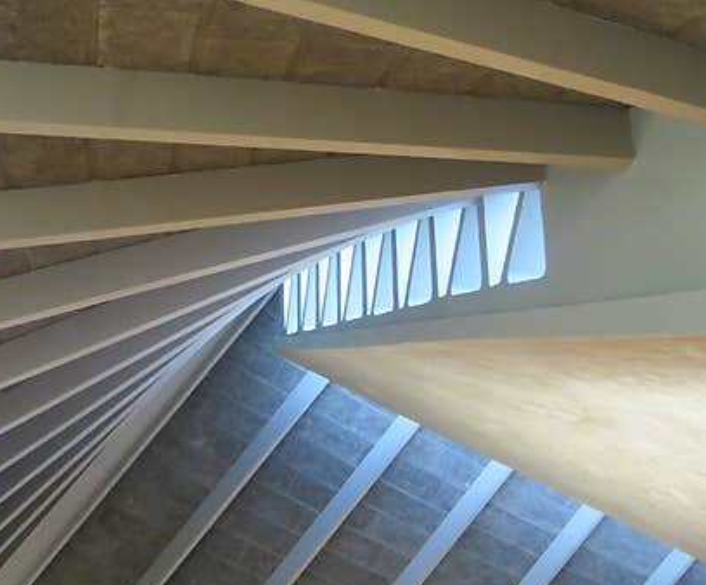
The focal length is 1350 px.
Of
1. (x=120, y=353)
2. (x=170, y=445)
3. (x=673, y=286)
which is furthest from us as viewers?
(x=170, y=445)

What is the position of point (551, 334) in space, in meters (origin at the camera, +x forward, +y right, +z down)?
(8.24, 1.21, 0.26)

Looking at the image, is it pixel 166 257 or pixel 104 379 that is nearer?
pixel 166 257

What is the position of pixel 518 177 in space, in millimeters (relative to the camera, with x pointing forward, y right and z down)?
(8895, 1083, -750)

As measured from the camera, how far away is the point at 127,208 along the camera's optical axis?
8.00m

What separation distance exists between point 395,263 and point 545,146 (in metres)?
4.17

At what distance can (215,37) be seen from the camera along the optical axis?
651 cm

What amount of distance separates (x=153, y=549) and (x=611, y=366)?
10.8 m

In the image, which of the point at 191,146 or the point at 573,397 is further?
the point at 573,397

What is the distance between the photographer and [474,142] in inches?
290

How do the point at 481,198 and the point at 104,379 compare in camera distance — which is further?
the point at 104,379

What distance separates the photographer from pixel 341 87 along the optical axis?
23.4ft

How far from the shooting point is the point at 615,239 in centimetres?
791

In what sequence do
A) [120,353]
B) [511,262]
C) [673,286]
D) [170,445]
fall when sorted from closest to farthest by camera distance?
[673,286] → [511,262] → [120,353] → [170,445]

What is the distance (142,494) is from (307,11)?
1279 centimetres

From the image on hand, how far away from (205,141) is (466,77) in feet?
4.91

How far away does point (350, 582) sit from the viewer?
19.3 metres

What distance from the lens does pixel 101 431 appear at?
14537 millimetres

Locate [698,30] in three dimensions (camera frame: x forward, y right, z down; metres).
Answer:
(6.56, 1.66, -1.25)

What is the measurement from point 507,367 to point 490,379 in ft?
2.08

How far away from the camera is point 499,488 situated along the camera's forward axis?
1921 centimetres

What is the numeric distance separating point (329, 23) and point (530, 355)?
391 centimetres

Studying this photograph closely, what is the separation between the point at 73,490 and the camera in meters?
15.5
